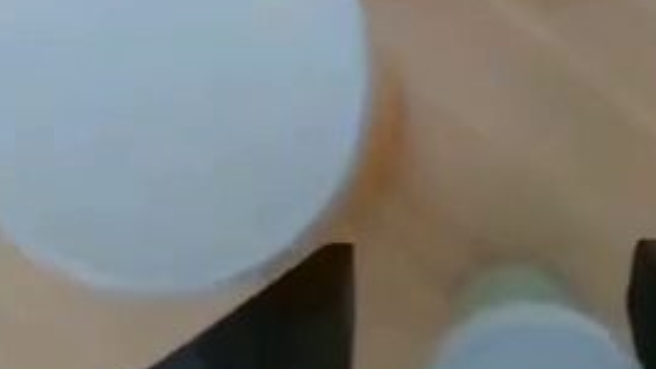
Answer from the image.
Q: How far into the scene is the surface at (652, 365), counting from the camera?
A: That's 3.7 inches.
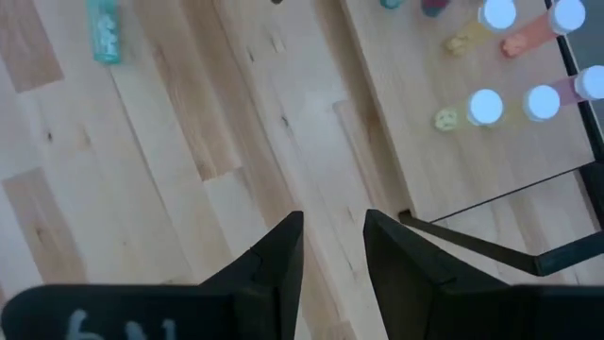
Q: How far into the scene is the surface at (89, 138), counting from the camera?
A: That's 11.9 inches.
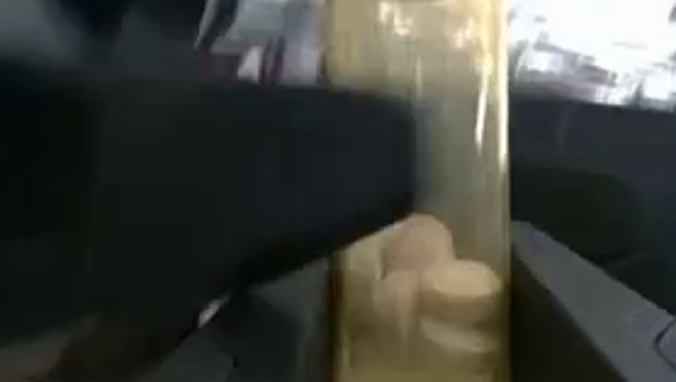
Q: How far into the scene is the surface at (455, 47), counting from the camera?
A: That's 3.7 inches.
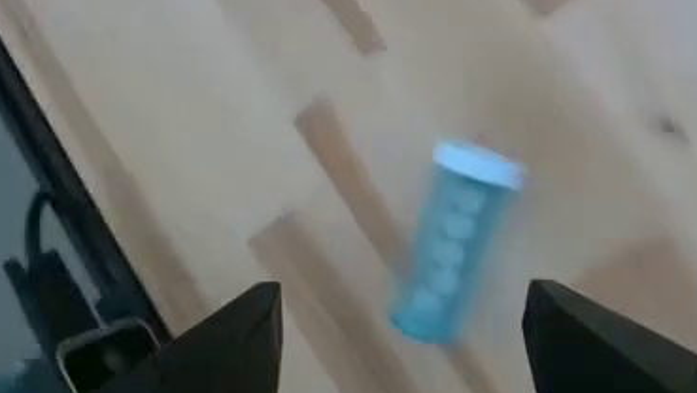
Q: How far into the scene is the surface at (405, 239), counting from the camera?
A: That's 8.3 inches.
